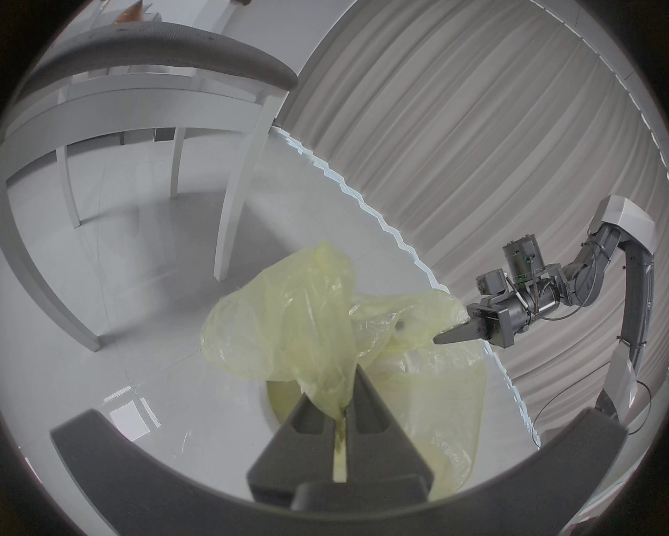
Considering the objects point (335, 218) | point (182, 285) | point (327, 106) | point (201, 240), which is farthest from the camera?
point (327, 106)

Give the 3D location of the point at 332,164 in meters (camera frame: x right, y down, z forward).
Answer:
(-0.028, -0.883, 1.396)

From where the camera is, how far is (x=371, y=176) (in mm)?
1302

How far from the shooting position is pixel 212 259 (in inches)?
16.94

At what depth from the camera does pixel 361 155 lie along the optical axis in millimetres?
1260

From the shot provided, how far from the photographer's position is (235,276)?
0.445m

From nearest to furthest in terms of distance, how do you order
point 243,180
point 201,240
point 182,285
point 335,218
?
point 243,180 < point 182,285 < point 201,240 < point 335,218

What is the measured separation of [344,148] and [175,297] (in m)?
1.486

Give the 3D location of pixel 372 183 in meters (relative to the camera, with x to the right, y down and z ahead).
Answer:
(0.285, -0.658, 1.300)

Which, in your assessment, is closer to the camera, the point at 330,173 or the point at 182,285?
the point at 182,285

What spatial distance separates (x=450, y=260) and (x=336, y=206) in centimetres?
86.0

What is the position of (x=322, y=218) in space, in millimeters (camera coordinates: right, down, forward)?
(-67, -252, 879)

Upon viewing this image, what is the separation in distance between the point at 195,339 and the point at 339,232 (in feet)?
2.402

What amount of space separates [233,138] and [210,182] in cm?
64.4

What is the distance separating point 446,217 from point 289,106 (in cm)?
181.7

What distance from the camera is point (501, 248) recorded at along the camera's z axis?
0.898m

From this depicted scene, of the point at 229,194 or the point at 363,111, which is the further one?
the point at 363,111

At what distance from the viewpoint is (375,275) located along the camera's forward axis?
81.7cm

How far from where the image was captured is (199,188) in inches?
21.24

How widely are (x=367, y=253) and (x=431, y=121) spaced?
1.021 meters

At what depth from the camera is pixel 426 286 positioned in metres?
1.102

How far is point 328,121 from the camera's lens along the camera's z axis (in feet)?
4.239

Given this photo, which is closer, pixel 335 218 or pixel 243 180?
pixel 243 180
